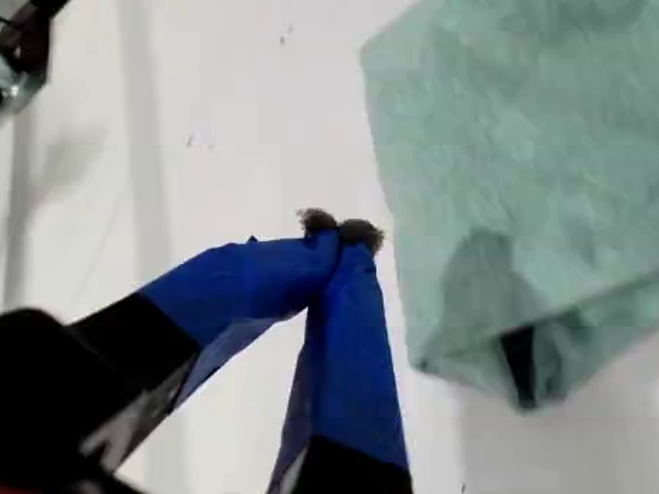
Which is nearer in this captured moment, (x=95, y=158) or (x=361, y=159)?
(x=361, y=159)

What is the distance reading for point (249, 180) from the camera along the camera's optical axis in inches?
14.51

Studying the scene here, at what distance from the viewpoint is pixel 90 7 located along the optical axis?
509mm

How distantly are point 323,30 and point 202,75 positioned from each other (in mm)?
90

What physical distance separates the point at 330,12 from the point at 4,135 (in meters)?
0.318

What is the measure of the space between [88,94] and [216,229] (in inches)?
7.03

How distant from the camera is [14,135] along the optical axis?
539mm

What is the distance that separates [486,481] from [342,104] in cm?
18.4

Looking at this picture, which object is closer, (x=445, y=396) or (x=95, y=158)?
(x=445, y=396)

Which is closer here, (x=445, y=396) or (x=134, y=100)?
(x=445, y=396)

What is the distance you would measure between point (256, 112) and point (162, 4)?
5.20 inches

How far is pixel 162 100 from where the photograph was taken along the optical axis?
431mm

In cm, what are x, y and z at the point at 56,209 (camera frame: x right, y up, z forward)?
(-18.8, 2.6, 48.1)

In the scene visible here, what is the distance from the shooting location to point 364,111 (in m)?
0.330

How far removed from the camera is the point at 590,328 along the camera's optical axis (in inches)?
9.42

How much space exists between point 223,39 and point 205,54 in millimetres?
16

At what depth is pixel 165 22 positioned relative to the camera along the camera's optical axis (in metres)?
0.447

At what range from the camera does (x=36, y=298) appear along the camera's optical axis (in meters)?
0.473

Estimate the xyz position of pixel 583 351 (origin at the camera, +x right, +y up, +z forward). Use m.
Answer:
(0.088, -0.036, 0.242)

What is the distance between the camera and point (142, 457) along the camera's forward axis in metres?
0.372

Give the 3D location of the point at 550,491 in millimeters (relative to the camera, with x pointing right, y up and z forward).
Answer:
(78, -86, 244)
